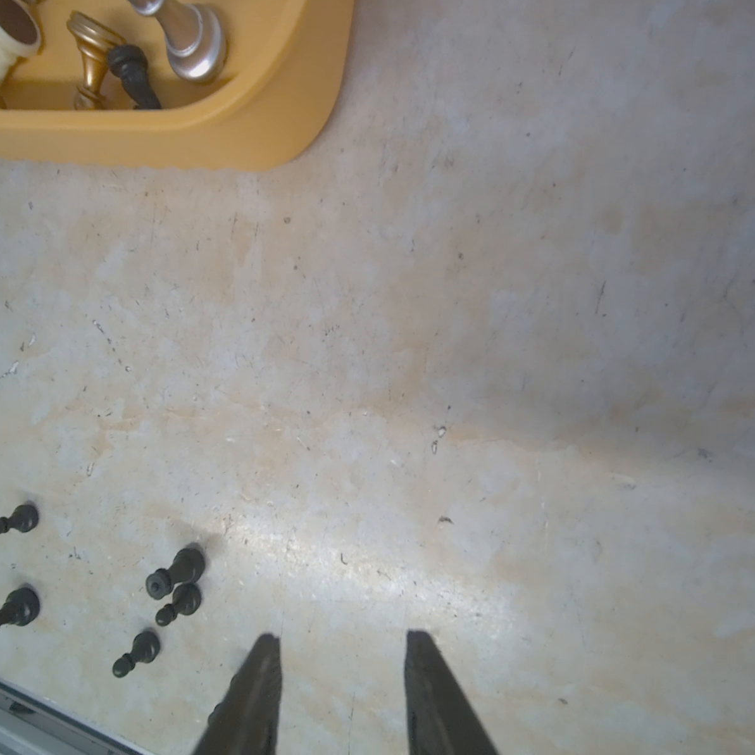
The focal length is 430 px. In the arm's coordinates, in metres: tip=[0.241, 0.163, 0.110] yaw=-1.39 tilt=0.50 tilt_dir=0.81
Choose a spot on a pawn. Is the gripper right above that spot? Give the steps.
Pawn: at (24, 516)
Spot straight below the gripper: (415, 499)
Gap right in the image ≈ -0.228 m
Gap up in the image ≈ -0.029 m
Image right, in the arm's axes = (cos(yaw), sin(yaw)) = (cos(-1.39), sin(-1.39)) = (0.180, -0.984)
Image up, in the arm's axes = (-sin(yaw), cos(yaw)) = (0.984, 0.180)
Move = gap right × image right + gap up × image up = -0.228 × (0.180, -0.984) + (-0.029) × (0.984, 0.180) = (-0.070, 0.219) m
New position = tip + move = (0.241, 0.163) + (-0.070, 0.219) = (0.171, 0.382) m
Length of the move = √((-0.070)² + 0.219²) = 0.230 m
Lined up (within 0.02 m)? 0.230 ≥ 0.02, so no
